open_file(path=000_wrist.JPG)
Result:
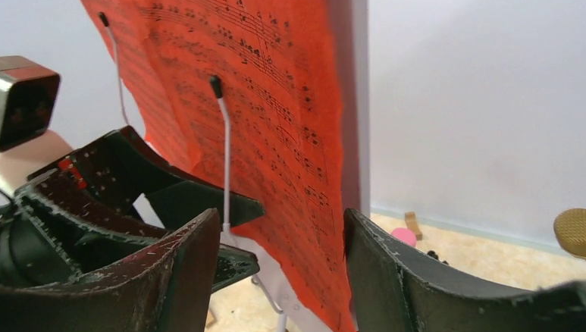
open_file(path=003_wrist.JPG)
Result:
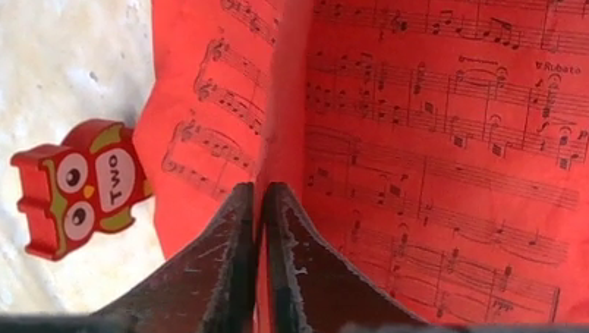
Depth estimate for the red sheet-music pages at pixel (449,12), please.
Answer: 22.8 centimetres
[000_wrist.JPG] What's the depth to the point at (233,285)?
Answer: 81.2 centimetres
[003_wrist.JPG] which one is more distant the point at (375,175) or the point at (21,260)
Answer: the point at (21,260)
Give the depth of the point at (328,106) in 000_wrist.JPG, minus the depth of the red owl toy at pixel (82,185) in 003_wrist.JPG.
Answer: -17.9 centimetres
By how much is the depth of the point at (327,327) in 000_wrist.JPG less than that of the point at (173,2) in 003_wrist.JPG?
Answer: 3.9 centimetres
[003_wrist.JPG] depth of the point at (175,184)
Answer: 31.0 centimetres
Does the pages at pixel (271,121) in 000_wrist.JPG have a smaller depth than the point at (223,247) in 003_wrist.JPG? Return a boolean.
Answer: false
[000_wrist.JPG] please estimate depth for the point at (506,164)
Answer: 68.0 centimetres
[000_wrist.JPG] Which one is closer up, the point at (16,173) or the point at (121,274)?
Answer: the point at (121,274)
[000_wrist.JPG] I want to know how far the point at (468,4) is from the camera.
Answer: 53.9 centimetres
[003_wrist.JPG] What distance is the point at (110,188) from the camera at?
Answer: 30.4 centimetres
